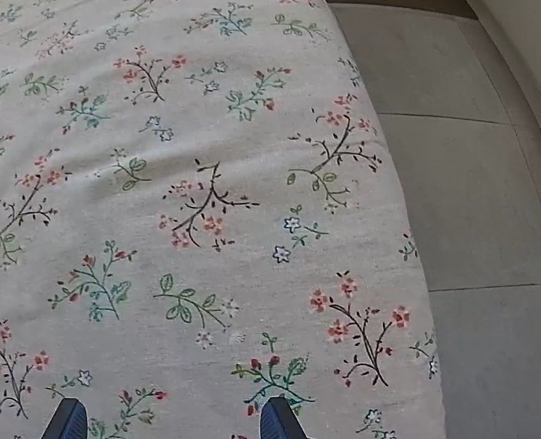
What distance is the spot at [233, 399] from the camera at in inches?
7.2 inches
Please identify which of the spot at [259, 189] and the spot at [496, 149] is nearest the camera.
the spot at [259, 189]
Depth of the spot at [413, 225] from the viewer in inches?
22.4 inches
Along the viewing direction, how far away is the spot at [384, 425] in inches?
7.1 inches
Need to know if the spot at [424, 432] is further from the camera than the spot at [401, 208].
nope
